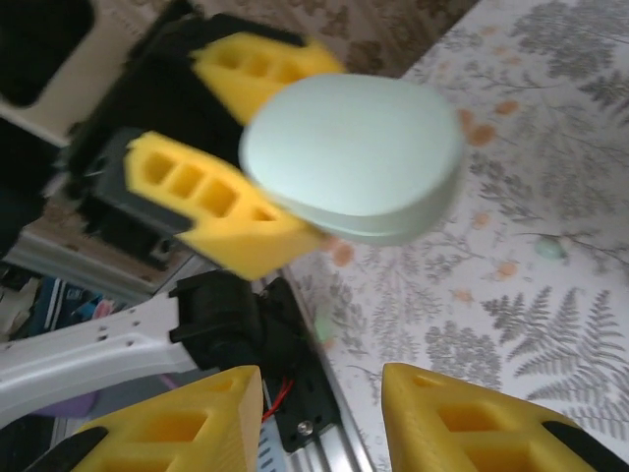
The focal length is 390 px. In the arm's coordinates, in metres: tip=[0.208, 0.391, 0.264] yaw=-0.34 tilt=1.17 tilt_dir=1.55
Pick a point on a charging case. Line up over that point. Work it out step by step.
Charging case: pixel (357, 152)
Where the gripper would land: (548, 459)
Error right in the image ≈ 0.028 m (measured parallel to the ground, though from here the point appears left of the landing spot)
Error up in the image ≈ 0.043 m
Image right, in the arm's axes = (cos(yaw), sin(yaw)) = (cos(-0.34), sin(-0.34)) = (0.943, -0.333)
Image up, in the arm's axes = (-sin(yaw), cos(yaw)) = (0.333, 0.943)
Move = error right × image right + error up × image up = 0.028 × (0.943, -0.333) + 0.043 × (0.333, 0.943) = (0.041, 0.031) m
Goal = tip + move = (0.208, 0.391) + (0.041, 0.031) = (0.249, 0.422) m
Length of the move = √(0.041² + 0.031²) = 0.051 m
Lined up before the move (within 0.02 m)? 0.051 ≥ 0.02, so no
